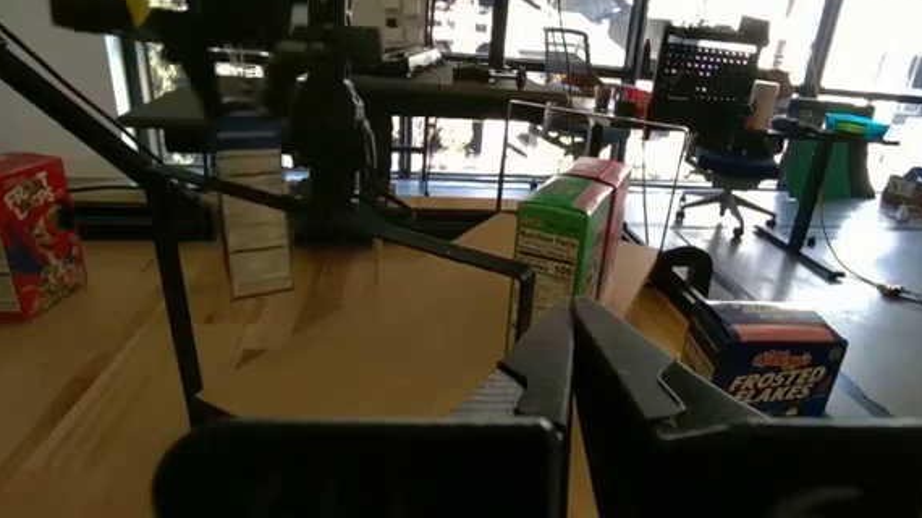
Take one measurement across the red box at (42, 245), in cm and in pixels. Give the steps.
Physical size: about 12.7 cm
Endpoints: (42, 156), (42, 309)
Size in the image = 309 - 156 = 153 px
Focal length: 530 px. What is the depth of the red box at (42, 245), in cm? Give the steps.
Depth = focal length * physical size / size in the image = 530 * 12.7 / 153 = 44.0 cm
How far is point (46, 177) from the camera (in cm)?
43.2
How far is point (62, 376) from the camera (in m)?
0.369
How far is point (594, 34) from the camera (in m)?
3.482
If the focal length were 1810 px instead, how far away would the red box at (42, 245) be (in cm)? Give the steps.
Depth = focal length * physical size / size in the image = 1810 * 12.7 / 153 = 150.2 cm
